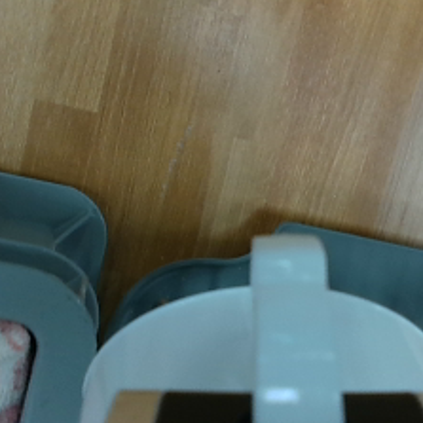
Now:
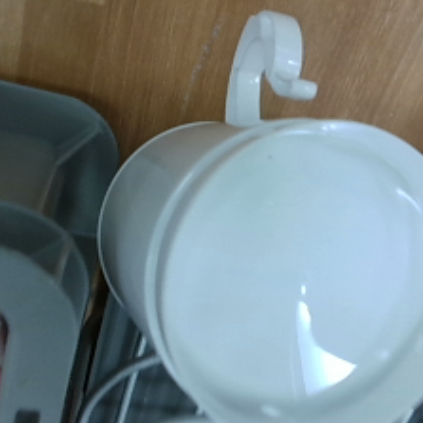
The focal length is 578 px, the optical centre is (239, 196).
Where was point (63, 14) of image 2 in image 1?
[62, 120]
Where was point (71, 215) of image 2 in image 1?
hidden
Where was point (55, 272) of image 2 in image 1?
[80, 294]
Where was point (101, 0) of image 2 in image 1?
[95, 109]
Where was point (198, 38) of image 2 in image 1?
[173, 137]
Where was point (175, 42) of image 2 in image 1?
[155, 141]
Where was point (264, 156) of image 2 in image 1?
moved
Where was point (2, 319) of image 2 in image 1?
[32, 341]
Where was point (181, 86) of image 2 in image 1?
[159, 176]
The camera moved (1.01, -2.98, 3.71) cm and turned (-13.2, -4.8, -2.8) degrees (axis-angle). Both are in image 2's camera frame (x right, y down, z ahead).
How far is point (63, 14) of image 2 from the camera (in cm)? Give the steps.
In image 1: (62, 120)
Lens distortion: small
Without the rotation = (62, 120) rotated by (13.2, 4.8, 2.8) degrees = (112, -27)
Shift in x = 112 - 63 = 49 px
Pixels from centre = 112 - 239 = -127 px
Depth = (focal length * move right - pixels from centre * move ahead) / shift = (578 * 1.01 - (-127) * 3.71) / 49 = (583.78 - (-471.17)) / 49 = 1054.95 / 49 = 21.5 cm
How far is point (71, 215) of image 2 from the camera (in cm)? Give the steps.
In image 1: hidden, so can't triangulate
Depth ~ 23.6 cm
